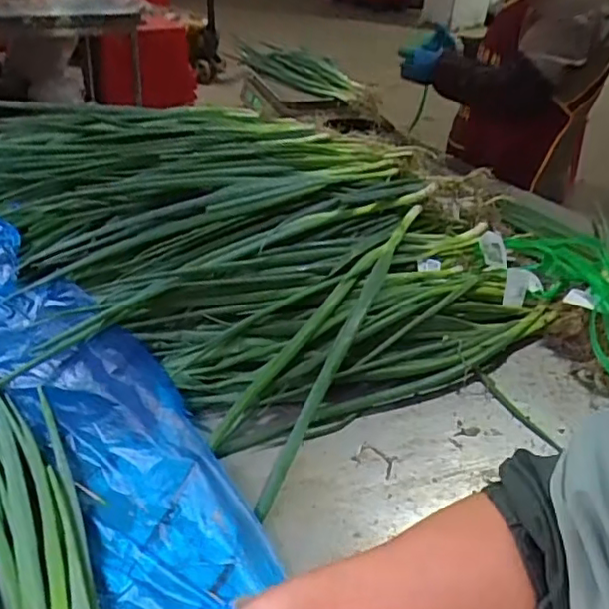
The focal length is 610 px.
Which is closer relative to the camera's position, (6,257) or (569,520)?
(569,520)

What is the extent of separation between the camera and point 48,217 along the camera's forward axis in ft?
2.952

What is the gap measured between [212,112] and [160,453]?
0.786 metres

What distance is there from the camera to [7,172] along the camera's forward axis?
2.987ft

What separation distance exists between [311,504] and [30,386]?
1.209 ft

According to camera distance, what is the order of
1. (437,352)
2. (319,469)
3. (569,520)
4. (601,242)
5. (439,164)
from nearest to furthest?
(569,520) < (319,469) < (437,352) < (601,242) < (439,164)

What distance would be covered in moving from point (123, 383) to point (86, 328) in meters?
0.076

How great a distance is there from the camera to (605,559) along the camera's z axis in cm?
32.5

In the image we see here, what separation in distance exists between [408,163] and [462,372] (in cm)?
46.8

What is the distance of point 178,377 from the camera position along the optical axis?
72.4 cm

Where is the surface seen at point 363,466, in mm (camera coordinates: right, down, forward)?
(66, 180, 678)

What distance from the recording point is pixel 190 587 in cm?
54.2

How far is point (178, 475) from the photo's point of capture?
622 mm

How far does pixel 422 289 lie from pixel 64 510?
0.531 m

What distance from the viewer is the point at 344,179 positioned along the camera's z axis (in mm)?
996

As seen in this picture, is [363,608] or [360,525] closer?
[363,608]

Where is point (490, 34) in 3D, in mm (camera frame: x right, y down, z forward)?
(414, -603, 1357)

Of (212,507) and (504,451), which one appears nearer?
(212,507)

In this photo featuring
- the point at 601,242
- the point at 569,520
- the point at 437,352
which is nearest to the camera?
the point at 569,520

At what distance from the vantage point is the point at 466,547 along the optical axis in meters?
0.349

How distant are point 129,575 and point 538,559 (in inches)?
14.69

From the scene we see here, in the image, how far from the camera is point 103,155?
2.989ft

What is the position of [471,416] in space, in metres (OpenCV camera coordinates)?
(0.208, 0.140, 0.760)
